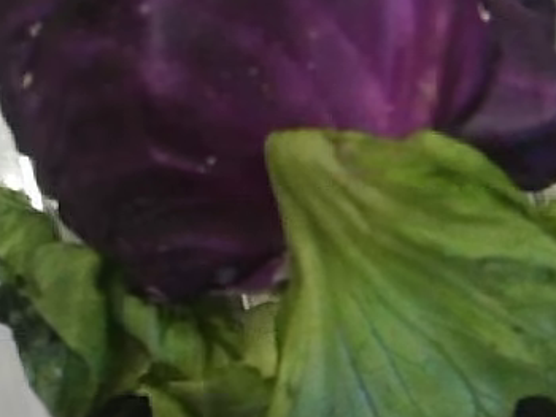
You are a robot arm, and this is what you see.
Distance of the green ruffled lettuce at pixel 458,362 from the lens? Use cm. 13.3 cm from the camera.
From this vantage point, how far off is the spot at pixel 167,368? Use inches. I'd say 5.8 in.
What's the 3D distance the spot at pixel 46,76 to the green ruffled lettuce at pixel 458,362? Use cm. Close to 8.5 cm.
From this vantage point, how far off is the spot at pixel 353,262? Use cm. The spot at pixel 353,262 sits about 12.6 cm away.
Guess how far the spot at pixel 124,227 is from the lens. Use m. Looks like 0.128 m.
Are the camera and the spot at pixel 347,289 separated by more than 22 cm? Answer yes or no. No.
